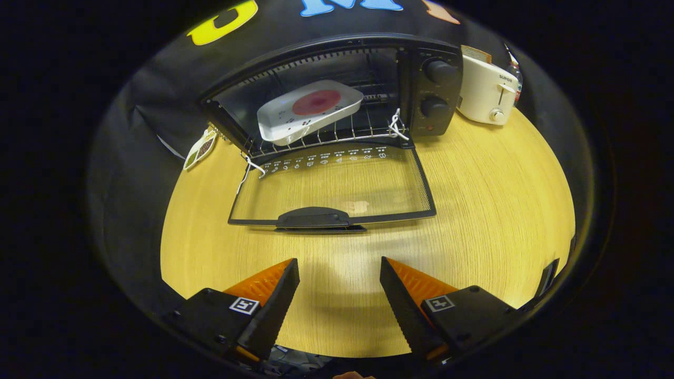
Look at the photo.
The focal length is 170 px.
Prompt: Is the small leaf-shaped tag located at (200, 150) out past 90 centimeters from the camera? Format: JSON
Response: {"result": false}

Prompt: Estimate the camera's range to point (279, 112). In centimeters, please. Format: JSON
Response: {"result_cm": 22.5}

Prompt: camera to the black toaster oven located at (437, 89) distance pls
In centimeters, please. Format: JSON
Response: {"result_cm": 13.8}

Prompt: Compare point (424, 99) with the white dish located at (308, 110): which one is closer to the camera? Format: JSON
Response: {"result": "point (424, 99)"}

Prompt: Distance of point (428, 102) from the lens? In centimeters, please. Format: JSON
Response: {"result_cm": 15.8}

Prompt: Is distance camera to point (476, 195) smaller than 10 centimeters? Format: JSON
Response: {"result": false}

